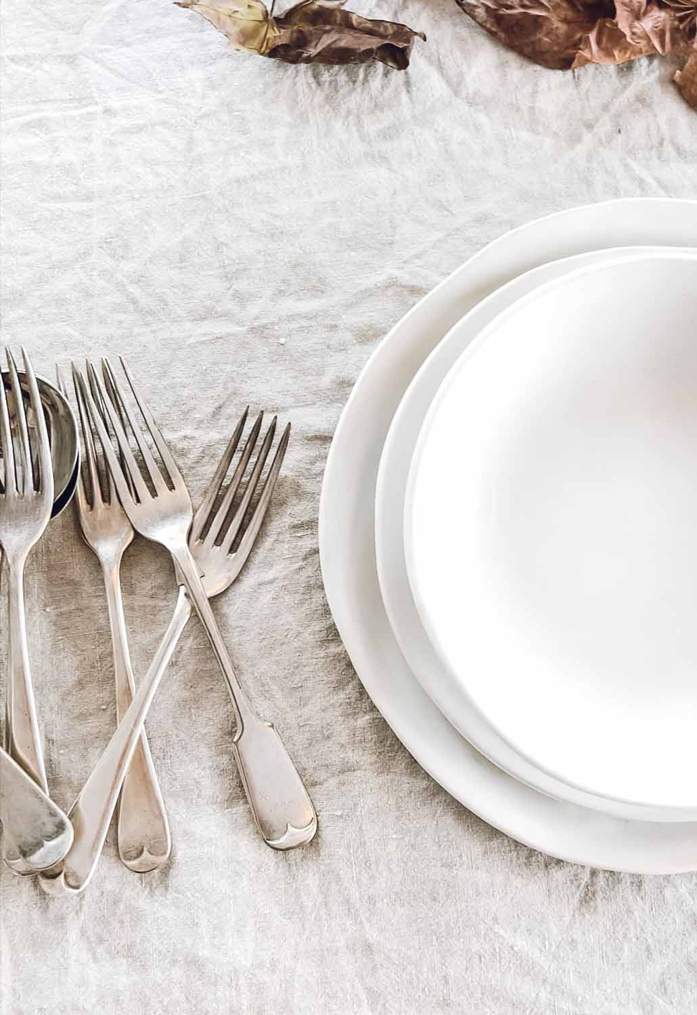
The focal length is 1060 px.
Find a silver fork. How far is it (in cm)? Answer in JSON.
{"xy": [109, 552], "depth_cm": 41.9}
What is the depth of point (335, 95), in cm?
44.9
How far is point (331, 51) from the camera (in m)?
0.443
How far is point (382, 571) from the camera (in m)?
0.381
